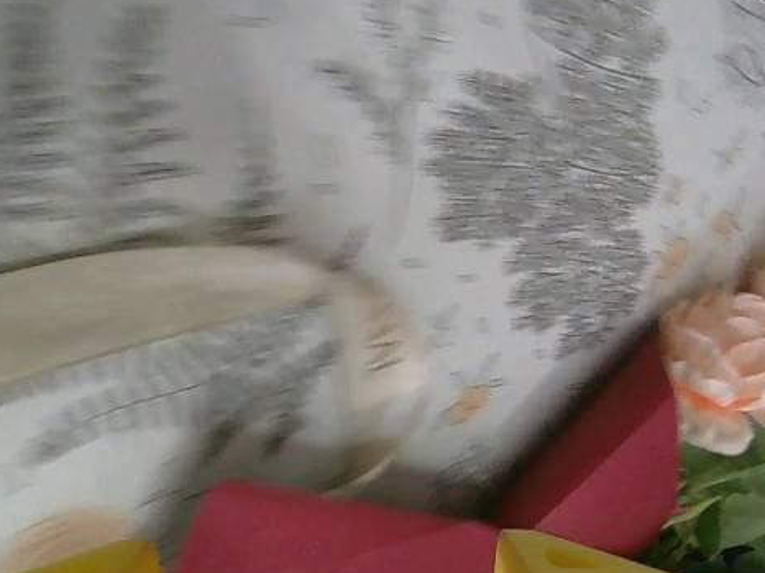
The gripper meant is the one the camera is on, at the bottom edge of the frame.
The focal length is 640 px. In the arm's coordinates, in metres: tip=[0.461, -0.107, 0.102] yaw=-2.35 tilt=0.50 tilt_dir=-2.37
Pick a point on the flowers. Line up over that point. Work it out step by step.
Flowers: pixel (749, 357)
Going straight down, the gripper lands at: (163, 348)
Gap right in the image ≈ 0.189 m
Gap up in the image ≈ -0.035 m
Image right, in the arm's axes = (cos(yaw), sin(yaw)) = (cos(-2.35), sin(-2.35)) = (-0.703, -0.711)
Image up, in the arm's axes = (-sin(yaw), cos(yaw)) = (0.711, -0.703)
Move = gap right * image right + gap up * image up = 0.189 * (-0.703, -0.711) + (-0.035) * (0.711, -0.703) = (-0.158, -0.110) m
Goal = tip + move = (0.461, -0.107) + (-0.158, -0.110) = (0.303, -0.217) m
Distance to move = sqrt((-0.158)^2 + (-0.110)^2) = 0.193 m
Lined up already (within 0.02 m)? 0.193 >= 0.02, so no
